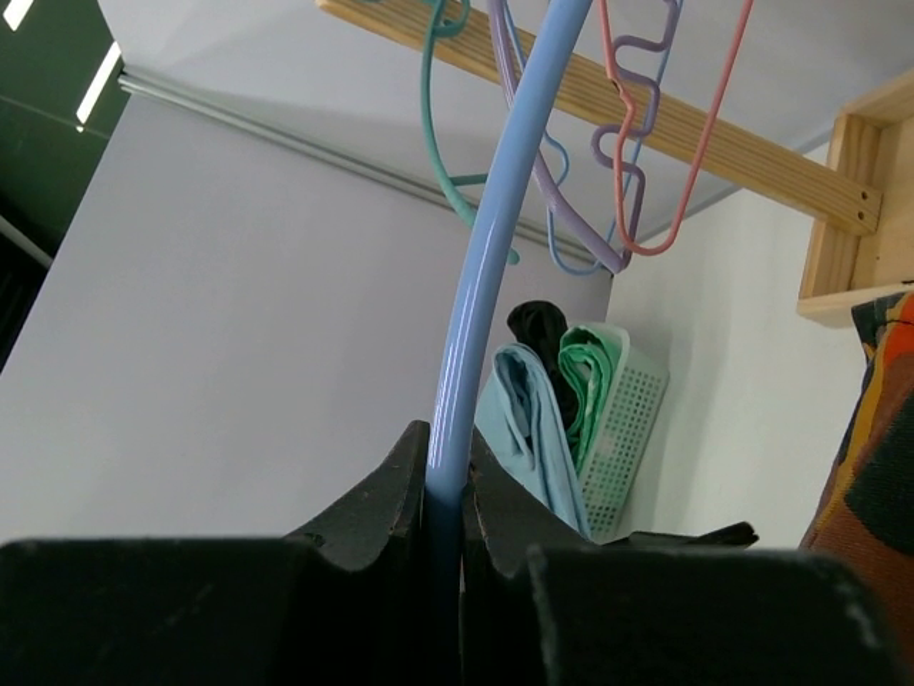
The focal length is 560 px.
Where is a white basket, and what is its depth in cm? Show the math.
Location: (639, 379)
Opposite edges: (617, 524), (628, 336)
Apparent size = √((628 - 617)² + (524 - 336)²) = 188 px
Physical size ≈ 28.1 cm
Distance from the camera = focal length × physical size / apparent size = 560 × 28.1 / 188 = 83.7 cm
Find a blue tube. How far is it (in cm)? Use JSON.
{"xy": [511, 165], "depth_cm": 9.1}
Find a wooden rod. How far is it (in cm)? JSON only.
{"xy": [740, 156], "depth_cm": 52.2}
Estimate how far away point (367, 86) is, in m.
0.84
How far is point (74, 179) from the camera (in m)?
2.19
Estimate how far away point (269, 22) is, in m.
0.76
